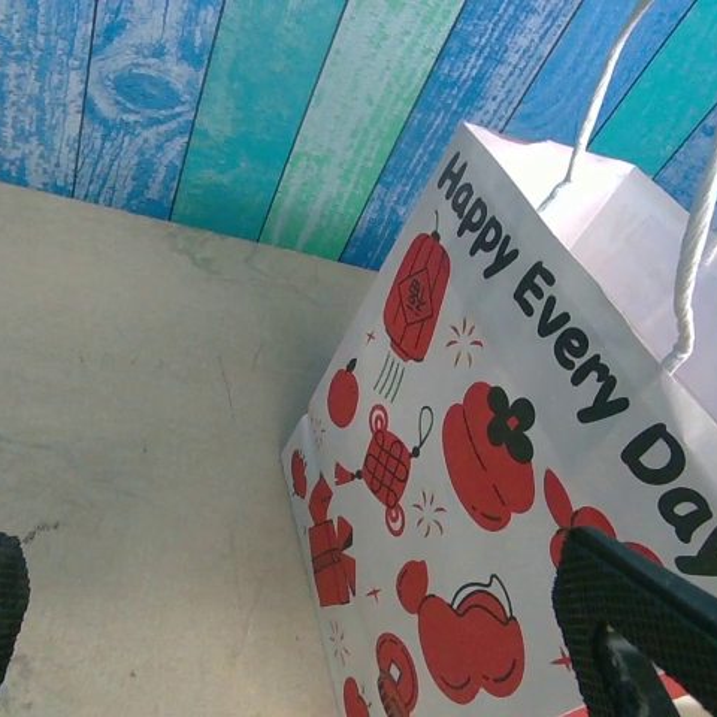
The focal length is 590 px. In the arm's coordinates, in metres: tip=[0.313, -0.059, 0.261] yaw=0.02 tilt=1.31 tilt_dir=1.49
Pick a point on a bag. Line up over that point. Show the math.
Bag: at (508, 448)
Spot straight below the gripper: below the image
Offset right in the image ≈ 0.105 m
Offset up in the image ≈ 0.088 m
Image right, in the arm's axes = (cos(yaw), sin(yaw)) = (cos(0.02), sin(0.02)) = (1.000, 0.020)
Image up, in the arm's axes = (-sin(yaw), cos(yaw)) = (-0.020, 1.000)
Move = offset right × image right + offset up × image up = 0.105 × (1.000, 0.020) + 0.088 × (-0.020, 1.000) = (0.103, 0.090) m
New position = tip + move = (0.313, -0.059) + (0.103, 0.090) = (0.416, 0.031) m
Length of the move = √(0.103² + 0.090²) = 0.137 m
Already lined up (within 0.02 m)? 0.137 ≥ 0.02, so no
